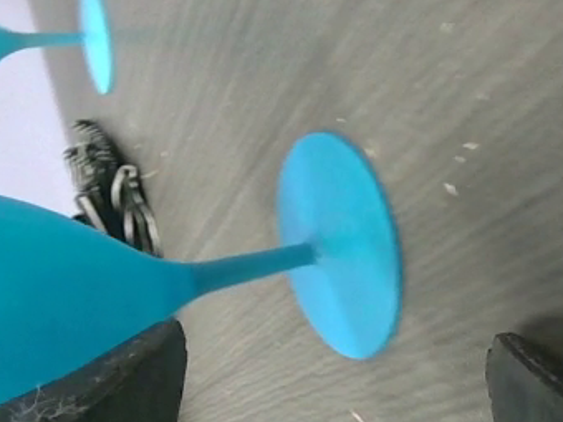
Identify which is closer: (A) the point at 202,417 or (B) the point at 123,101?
(A) the point at 202,417

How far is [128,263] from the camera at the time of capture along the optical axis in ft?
0.56

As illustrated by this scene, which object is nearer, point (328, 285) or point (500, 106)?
point (500, 106)

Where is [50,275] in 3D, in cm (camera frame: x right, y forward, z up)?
(-5.3, 15.5, -1.5)

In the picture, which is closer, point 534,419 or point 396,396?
point 534,419

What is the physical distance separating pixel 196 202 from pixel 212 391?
0.12 metres

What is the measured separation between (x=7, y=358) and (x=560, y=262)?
11.9 centimetres

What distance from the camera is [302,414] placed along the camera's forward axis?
10.16 inches

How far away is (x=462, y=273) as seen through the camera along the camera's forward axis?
153mm

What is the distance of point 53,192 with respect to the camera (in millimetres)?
708

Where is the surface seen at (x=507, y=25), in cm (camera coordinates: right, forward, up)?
(4.5, 12.8, 3.7)

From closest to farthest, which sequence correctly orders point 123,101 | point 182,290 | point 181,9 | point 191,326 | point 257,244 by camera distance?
1. point 182,290
2. point 257,244
3. point 181,9
4. point 191,326
5. point 123,101

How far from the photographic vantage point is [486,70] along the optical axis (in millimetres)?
136

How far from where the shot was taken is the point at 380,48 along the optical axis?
0.17 m

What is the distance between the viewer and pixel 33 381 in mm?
148

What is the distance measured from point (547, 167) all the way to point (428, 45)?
4.4 cm

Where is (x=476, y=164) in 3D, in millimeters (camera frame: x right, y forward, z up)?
(43, 143, 10)

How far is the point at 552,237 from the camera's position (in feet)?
0.41

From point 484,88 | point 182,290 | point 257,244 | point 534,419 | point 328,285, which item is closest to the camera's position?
point 534,419

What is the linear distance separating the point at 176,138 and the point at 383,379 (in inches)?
7.50

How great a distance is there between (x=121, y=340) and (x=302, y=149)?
87mm

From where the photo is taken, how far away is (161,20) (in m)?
0.33

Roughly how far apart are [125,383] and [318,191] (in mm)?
109
